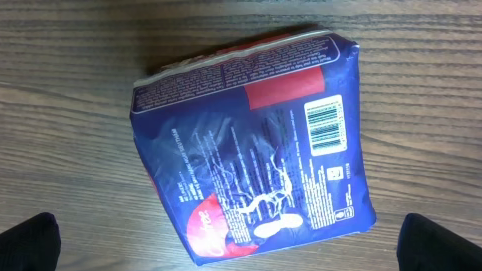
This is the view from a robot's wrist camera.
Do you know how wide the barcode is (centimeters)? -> 1.9
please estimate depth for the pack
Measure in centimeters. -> 16.0
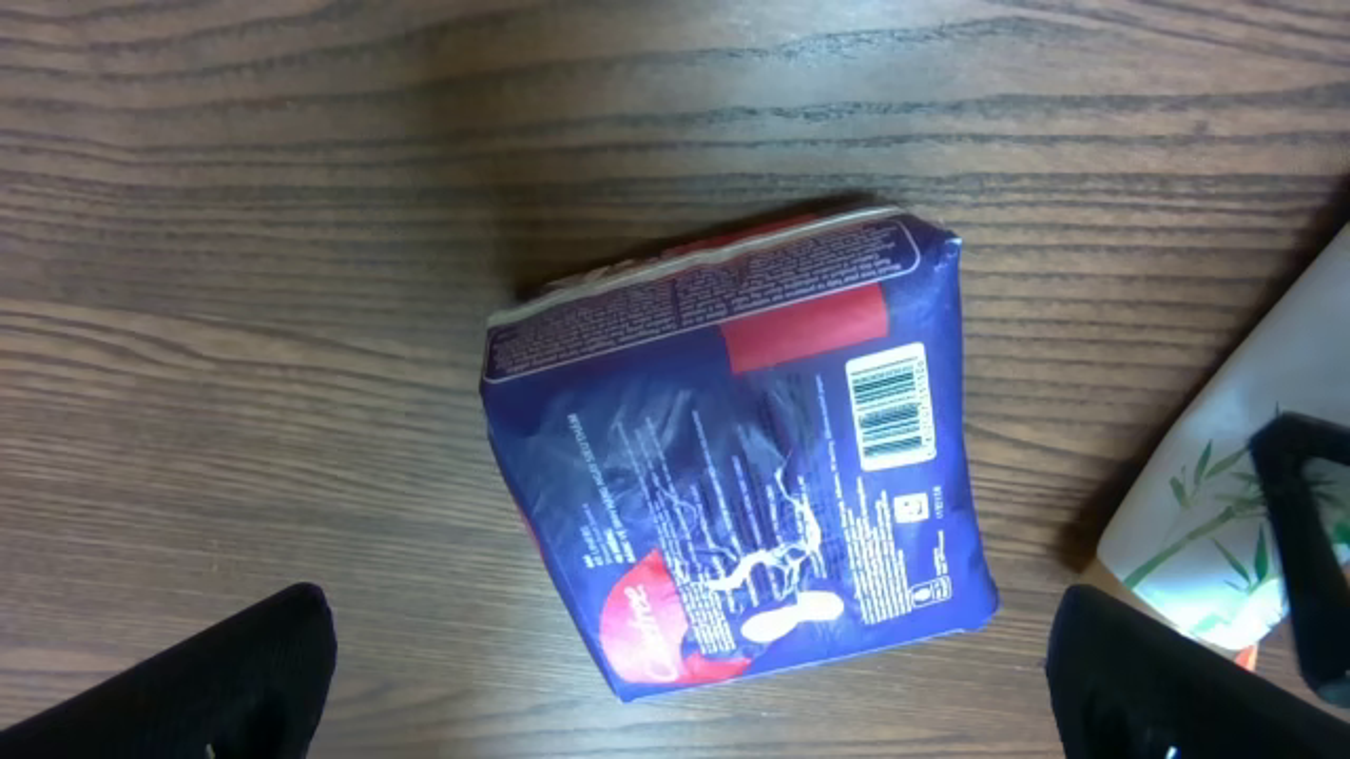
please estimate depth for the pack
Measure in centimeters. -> 16.0
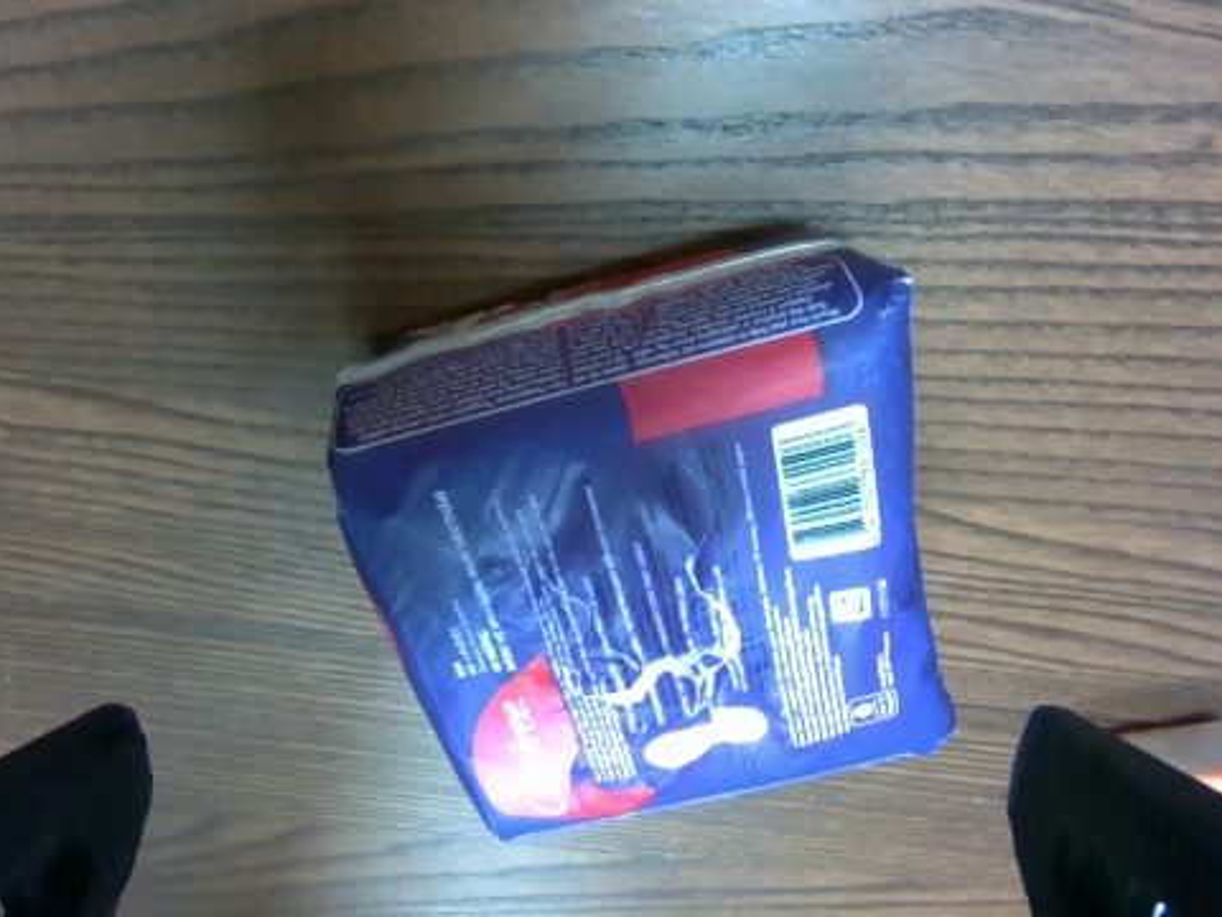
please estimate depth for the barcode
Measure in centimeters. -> 16.0
